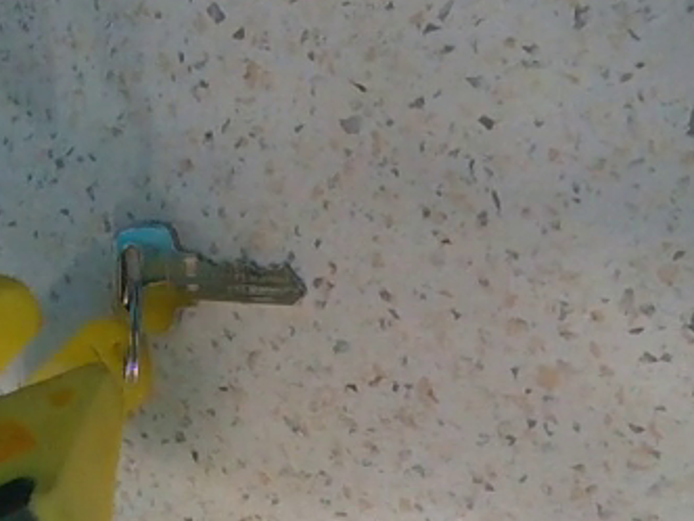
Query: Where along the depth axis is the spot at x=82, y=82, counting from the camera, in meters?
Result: 0.193 m.
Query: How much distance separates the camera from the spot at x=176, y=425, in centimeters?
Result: That's 18.9 cm.
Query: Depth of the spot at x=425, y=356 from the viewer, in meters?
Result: Its depth is about 0.152 m.
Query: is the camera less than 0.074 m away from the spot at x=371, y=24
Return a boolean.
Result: False
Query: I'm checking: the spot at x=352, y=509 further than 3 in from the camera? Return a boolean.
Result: True
